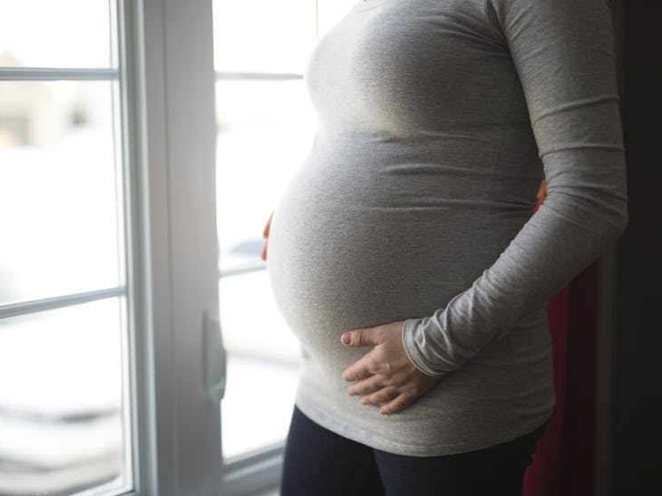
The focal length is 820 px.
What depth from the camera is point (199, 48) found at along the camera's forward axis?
4.70 feet

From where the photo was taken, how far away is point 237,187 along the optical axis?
1575 millimetres

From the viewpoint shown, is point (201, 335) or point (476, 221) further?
point (201, 335)

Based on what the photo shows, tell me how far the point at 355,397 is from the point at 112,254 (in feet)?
1.91

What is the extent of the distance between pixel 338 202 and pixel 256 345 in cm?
75

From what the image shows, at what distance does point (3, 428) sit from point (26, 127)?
1.55ft

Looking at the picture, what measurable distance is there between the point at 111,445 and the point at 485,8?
3.32ft

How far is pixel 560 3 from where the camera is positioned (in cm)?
83

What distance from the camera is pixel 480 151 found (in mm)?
942

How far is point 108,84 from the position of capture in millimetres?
1357

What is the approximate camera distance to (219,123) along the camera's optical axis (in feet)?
5.01

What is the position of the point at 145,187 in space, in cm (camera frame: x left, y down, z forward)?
(31, -10, 138)

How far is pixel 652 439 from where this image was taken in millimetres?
262

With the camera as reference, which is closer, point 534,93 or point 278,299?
point 534,93

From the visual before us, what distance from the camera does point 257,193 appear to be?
1.62 metres

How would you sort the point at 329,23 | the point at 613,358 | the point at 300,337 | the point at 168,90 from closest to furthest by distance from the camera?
the point at 613,358, the point at 300,337, the point at 168,90, the point at 329,23

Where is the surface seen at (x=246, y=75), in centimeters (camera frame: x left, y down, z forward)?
(16, -33, 155)

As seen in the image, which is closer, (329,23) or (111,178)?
(111,178)

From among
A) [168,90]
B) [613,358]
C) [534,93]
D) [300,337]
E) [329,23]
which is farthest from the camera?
[329,23]

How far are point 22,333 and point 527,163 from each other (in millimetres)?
834

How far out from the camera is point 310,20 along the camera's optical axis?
1.65 meters

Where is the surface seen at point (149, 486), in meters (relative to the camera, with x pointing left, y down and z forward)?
(0.33, 0.44, 1.50)

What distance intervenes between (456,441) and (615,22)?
2.51 ft
